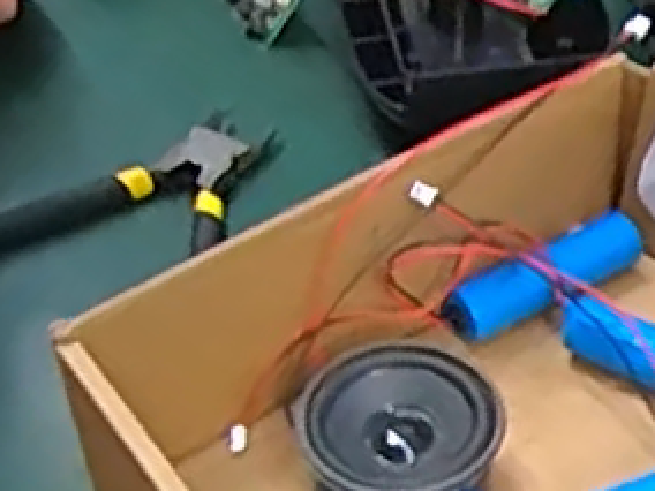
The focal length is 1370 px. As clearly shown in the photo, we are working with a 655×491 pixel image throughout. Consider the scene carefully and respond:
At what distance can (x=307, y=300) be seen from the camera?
15.65 inches

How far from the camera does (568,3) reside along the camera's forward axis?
0.51 meters

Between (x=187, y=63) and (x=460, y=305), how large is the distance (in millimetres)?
200

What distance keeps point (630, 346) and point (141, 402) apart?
13.9 cm

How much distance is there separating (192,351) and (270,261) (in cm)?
3.3

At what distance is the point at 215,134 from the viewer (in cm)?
50.6

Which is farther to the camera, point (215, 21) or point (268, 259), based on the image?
point (215, 21)

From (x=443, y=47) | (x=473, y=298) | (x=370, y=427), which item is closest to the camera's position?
(x=370, y=427)

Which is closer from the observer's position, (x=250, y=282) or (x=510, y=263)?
(x=250, y=282)

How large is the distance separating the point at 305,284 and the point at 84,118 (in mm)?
181

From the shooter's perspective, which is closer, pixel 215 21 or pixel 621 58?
pixel 621 58

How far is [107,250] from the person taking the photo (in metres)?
0.48

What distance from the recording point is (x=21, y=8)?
557 millimetres

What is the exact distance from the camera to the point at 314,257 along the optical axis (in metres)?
0.39

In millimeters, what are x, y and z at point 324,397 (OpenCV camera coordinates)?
(-1, 42, 379)

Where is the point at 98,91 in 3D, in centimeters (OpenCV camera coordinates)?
(-9.1, -6.2, 54.8)

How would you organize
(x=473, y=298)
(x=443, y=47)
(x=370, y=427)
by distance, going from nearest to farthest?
(x=370, y=427), (x=473, y=298), (x=443, y=47)

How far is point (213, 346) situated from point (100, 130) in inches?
7.06

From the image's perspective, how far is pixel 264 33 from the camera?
1.855 feet

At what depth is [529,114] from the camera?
415 mm

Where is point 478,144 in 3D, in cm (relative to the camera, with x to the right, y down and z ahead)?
(4.5, -3.1, 40.8)

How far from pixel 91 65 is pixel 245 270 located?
209 mm

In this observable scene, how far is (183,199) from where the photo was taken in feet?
1.61
